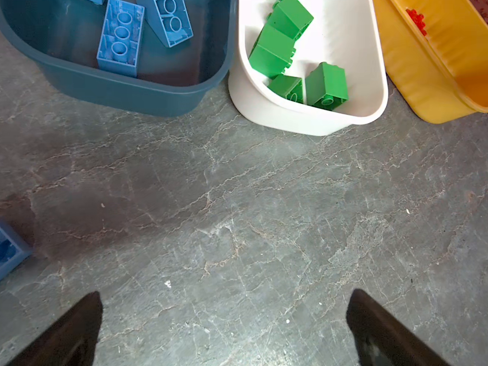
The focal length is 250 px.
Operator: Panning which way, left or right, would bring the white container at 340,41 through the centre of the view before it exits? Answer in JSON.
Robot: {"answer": "right"}
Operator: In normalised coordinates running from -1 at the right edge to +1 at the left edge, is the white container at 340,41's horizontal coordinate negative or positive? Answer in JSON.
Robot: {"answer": "negative"}
